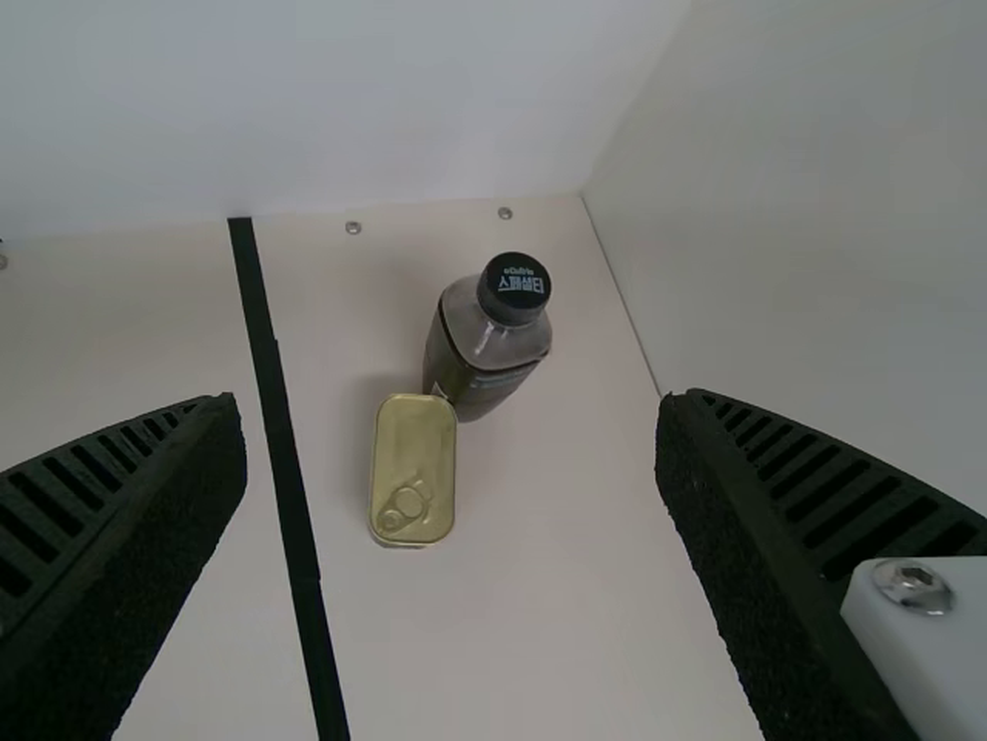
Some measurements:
5 centimetres of clearance, enough for the black cap?
A. Yes
B. No
A

check: width of the bottle < 20 centimetres?
A. Yes
B. No
A

Check the length of the can.
A. 14.3 centimetres
B. 10.1 centimetres
B

Looking at the can, how wide is it?
A. 3.3 centimetres
B. 5.4 centimetres
B

Can you estimate how far the can near (x=412, y=477) is from the black cap near (x=515, y=284)?
A. 39.7 centimetres
B. 15.0 centimetres
C. 9.2 centimetres
D. 24.4 centimetres
B

